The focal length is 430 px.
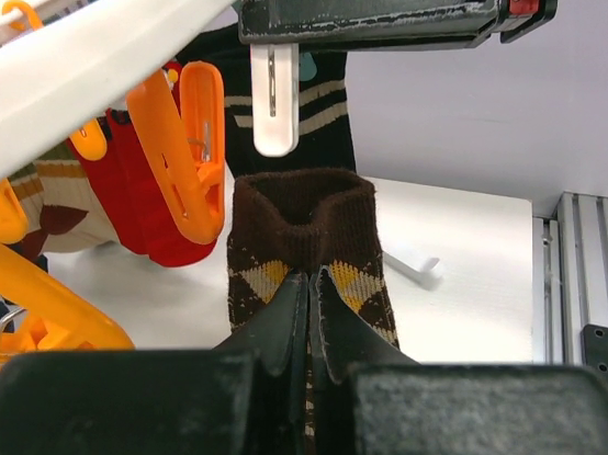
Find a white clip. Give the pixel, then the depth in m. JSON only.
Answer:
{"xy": [274, 112], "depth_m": 0.165}

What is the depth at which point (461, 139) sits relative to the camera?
590mm

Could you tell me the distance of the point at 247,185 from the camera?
0.157 meters

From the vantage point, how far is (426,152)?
2.040 feet

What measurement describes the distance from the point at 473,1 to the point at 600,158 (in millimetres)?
541

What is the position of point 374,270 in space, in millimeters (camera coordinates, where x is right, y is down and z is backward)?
(27, 16, -166)

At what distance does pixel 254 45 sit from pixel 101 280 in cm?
52.9

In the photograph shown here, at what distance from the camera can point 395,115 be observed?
0.597 meters

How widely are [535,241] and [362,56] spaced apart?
0.331 m

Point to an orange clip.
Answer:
[186,145]

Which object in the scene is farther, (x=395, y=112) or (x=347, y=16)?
(x=395, y=112)

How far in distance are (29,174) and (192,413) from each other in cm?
52.0

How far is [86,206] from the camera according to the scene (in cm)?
48.4

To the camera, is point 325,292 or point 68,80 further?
point 325,292

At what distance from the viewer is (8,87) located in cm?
8.9

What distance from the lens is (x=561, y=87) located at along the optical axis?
498 millimetres

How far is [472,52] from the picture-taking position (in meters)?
0.505

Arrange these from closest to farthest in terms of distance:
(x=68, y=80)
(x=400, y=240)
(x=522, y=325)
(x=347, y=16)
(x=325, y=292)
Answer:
(x=68, y=80) → (x=325, y=292) → (x=347, y=16) → (x=522, y=325) → (x=400, y=240)

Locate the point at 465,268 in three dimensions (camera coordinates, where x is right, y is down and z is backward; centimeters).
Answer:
(19.9, 5.0, -53.5)
